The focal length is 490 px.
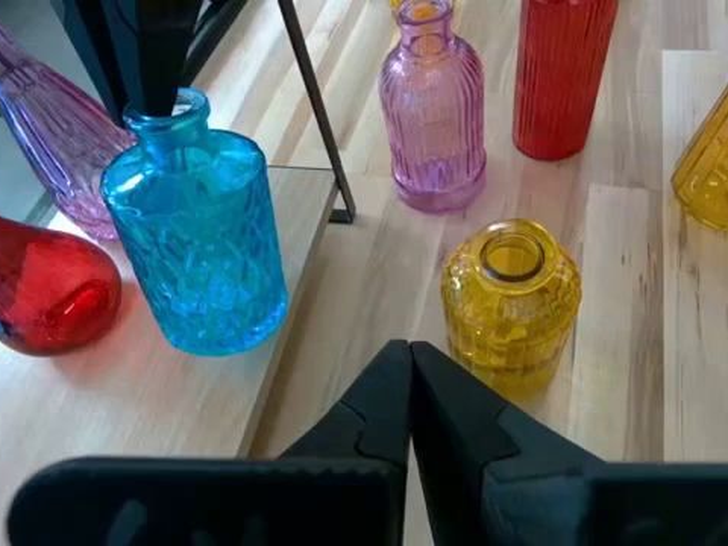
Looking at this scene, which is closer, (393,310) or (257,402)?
(257,402)

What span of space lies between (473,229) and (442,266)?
34mm

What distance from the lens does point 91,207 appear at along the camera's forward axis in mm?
291

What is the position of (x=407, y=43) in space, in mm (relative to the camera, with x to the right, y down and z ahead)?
(23, -123, 262)

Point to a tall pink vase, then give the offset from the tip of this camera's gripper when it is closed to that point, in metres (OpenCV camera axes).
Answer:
[25, 99], offset (-0.183, -0.108, 0.139)

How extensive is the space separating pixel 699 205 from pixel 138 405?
0.333 m

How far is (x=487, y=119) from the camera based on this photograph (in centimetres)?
37.5

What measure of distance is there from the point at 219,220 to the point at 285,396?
13.8 centimetres

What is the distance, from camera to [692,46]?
1.228 feet

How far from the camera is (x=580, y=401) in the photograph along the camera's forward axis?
9.96 inches

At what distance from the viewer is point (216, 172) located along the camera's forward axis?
17.9cm

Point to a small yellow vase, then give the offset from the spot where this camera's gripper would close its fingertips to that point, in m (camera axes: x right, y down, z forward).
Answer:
(510,304), offset (0.047, -0.008, 0.085)

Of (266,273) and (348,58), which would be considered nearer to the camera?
(266,273)

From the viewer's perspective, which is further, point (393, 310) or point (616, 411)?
point (393, 310)

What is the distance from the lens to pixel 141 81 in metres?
0.161

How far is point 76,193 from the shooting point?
283 millimetres

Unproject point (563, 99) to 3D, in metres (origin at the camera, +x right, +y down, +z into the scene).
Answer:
(0.123, -0.107, 0.300)

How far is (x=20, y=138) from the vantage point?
26.0 centimetres

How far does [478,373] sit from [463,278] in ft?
0.197

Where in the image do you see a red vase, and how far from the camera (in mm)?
(11,281), 234 mm
